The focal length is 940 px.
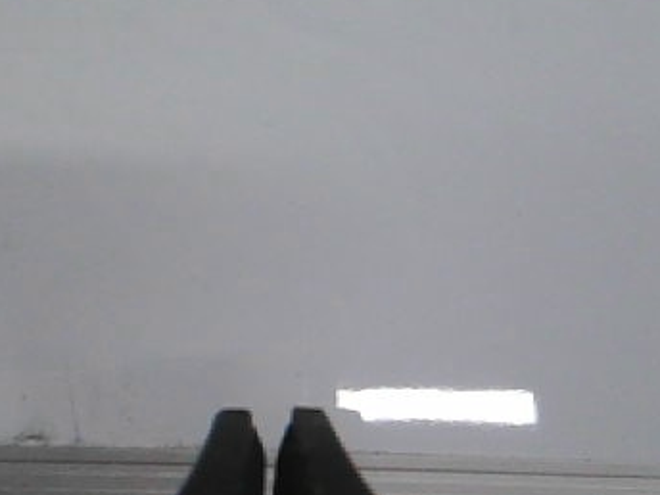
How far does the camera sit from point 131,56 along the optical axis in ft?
0.576

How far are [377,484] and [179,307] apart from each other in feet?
0.158

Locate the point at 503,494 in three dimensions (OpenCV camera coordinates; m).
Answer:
(0.032, 0.045, 0.178)

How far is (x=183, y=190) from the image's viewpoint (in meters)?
0.176

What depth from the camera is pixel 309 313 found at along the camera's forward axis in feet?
0.579

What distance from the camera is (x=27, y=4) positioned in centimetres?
17.4

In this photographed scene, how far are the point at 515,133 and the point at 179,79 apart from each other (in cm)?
6.5

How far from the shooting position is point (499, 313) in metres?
0.180

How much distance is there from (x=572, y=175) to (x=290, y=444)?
101mm

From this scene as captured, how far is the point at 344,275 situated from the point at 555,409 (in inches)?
1.85

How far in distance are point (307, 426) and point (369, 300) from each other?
6.9 centimetres

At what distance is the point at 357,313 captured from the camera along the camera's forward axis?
17.7 centimetres

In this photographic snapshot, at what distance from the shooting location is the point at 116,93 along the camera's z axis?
6.90 inches

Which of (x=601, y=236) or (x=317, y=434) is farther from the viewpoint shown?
(x=601, y=236)

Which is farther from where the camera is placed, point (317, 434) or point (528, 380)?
point (528, 380)

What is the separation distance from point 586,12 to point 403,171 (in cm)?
4.8

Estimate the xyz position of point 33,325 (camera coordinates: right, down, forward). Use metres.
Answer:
(-0.055, 0.014, 0.173)

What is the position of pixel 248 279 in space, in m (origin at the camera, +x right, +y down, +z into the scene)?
(-0.015, 0.006, 0.176)

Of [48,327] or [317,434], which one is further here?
[48,327]

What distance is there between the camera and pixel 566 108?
18.5 centimetres

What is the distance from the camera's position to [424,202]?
0.179 meters
